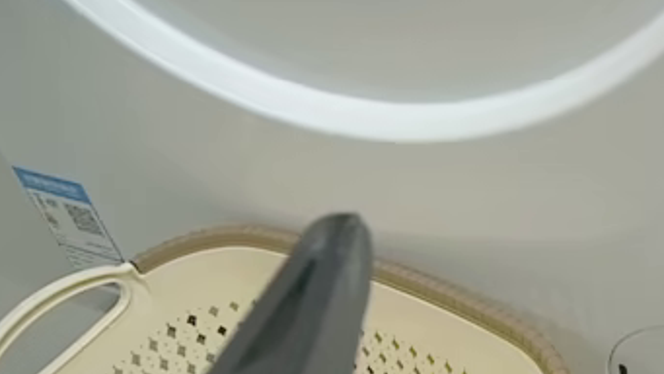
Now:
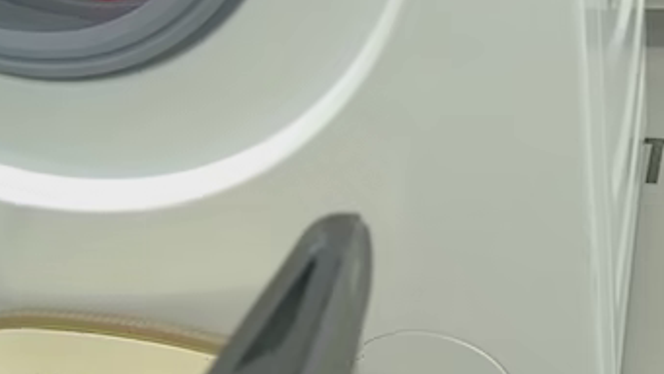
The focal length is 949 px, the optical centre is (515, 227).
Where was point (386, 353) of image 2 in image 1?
[655, 343]
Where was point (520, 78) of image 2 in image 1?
out of view
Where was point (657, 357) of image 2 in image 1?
out of view
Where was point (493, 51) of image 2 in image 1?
out of view
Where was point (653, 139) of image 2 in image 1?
out of view
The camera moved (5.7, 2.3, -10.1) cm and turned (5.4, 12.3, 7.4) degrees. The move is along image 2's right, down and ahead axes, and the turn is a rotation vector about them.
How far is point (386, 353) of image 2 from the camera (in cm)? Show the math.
In image 1: (655, 343)
Lens distortion: small
Corrected for the turn = (655, 343) rotated by (-5.4, -12.3, -7.4) degrees = (471, 427)
Parallax in x = 471 - 386 = 85 px
Pixels from centre = 471 - 515 = -44 px
Depth = (focal length × move right - pixels from centre × move ahead) / parallax = (949 × 5.7 - (-44) × (-10.1)) / 85 = (5409.3 - 444.4) / 85 = 4964.9 / 85 = 58.4 cm
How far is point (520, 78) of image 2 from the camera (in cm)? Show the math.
In image 1: out of view, so can't triangulate
Depth ≈ 45.6 cm
